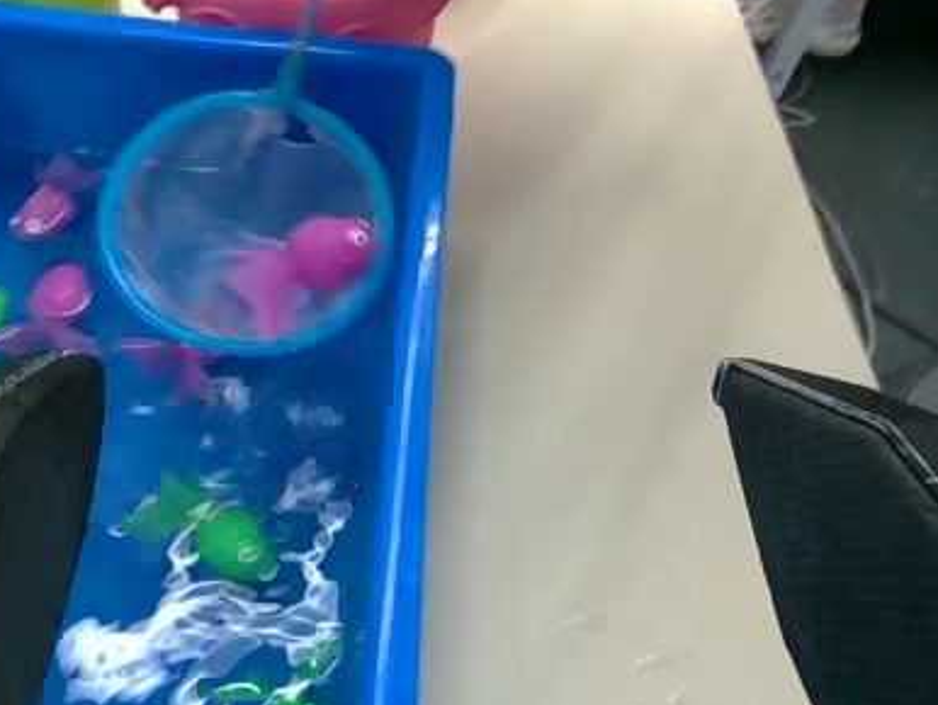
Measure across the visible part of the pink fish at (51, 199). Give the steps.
Real size ≈ 2.9 cm
Opposite edges: (23, 239), (77, 164)
Apparent size = √((77 − 23)² + (239 − 164)²) = 92 px
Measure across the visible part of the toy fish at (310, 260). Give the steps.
Real size ≈ 3.6 cm
Opposite edges: (245, 302), (368, 224)
Apparent size = √((368 − 245)² + (302 − 224)²) = 146 px
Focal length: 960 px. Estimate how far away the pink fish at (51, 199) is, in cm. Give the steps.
Distance = focal length × real size / apparent size = 960 × 2.9 / 92 = 30.3 cm
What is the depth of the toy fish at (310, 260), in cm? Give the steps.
Distance = focal length × real size / apparent size = 960 × 3.6 / 146 = 23.7 cm
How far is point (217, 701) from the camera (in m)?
0.209
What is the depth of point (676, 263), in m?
0.333
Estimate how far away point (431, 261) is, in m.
0.210
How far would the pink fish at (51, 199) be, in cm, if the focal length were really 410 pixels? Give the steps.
Distance = focal length × real size / apparent size = 410 × 2.9 / 92 = 12.9 cm
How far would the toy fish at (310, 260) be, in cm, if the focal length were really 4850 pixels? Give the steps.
Distance = focal length × real size / apparent size = 4850 × 3.6 / 146 = 119.6 cm
